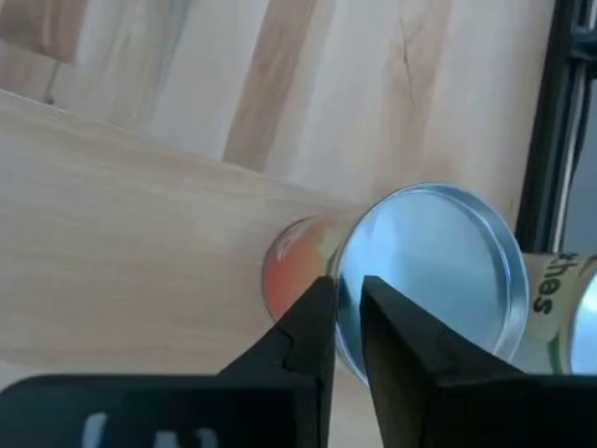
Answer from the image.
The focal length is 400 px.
* **estimated depth of pixel column 560, row 212 (millimeters):** 284
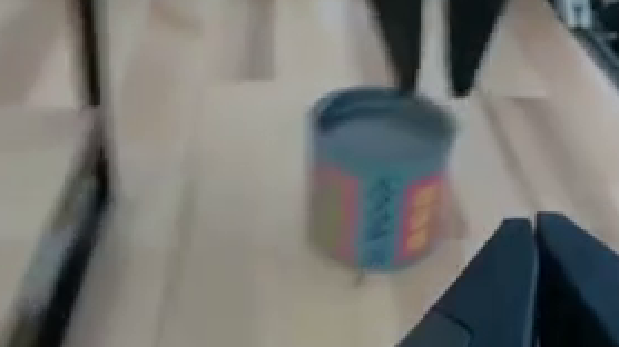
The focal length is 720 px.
* **estimated depth of pixel column 192, row 232 (millimeters):** 344
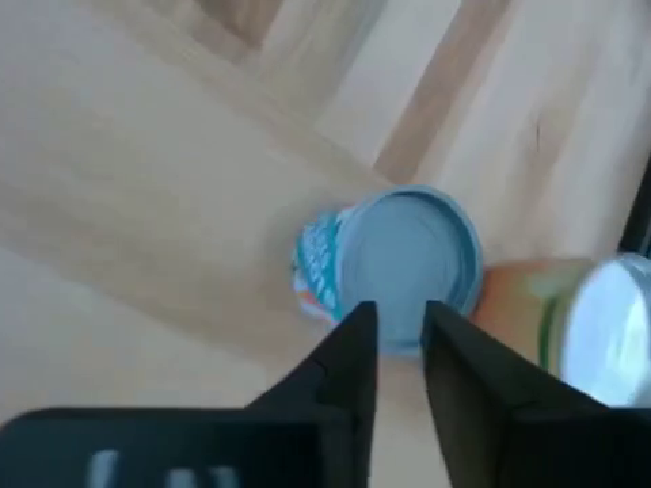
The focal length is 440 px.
* **estimated depth of pixel column 503, row 438 (millimeters):** 58
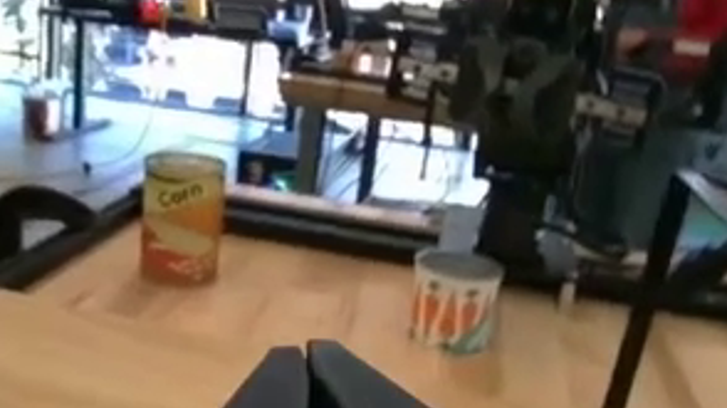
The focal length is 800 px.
* **estimated depth of pixel column 493, row 367 (millimeters):** 587
